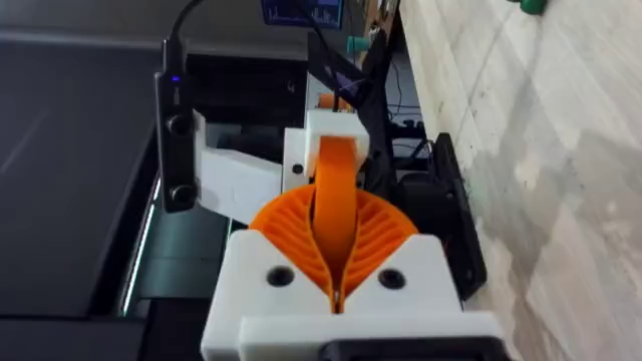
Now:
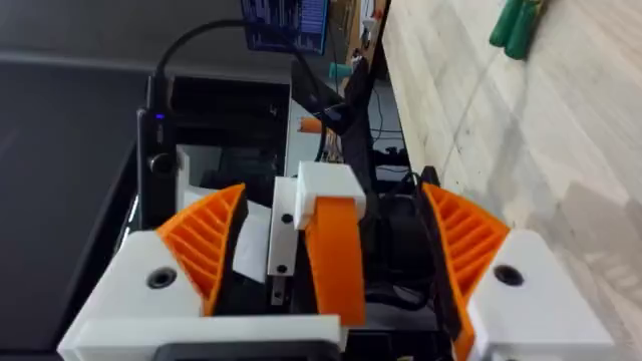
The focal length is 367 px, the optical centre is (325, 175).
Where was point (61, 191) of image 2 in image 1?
[88, 167]
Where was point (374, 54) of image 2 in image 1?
[392, 25]
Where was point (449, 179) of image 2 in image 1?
[463, 144]
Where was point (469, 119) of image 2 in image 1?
[484, 81]
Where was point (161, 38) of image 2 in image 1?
[178, 15]
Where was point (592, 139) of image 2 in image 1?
[605, 91]
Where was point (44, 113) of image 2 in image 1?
[69, 92]
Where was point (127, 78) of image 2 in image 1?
[147, 57]
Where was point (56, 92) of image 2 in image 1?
[79, 72]
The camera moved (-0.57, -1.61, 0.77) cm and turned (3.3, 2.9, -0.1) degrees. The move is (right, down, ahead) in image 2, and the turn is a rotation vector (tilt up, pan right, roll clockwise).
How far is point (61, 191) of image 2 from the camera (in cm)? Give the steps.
In image 1: (88, 167)
Lens distortion: small
With the camera's turn undone = (88, 167) rotated by (-3.3, -2.9, 0.1) degrees = (61, 188)
Disparity in y = 188 - 191 = -3 px, too small to triangulate
Depth: about 220.3 cm
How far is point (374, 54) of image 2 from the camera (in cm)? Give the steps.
In image 1: (392, 25)
Lens distortion: small
With the camera's turn undone = (392, 25) rotated by (-3.3, -2.9, 0.1) degrees = (372, 50)
Disparity in y = 50 - 54 = -4 px, too small to triangulate
Depth: about 124.1 cm
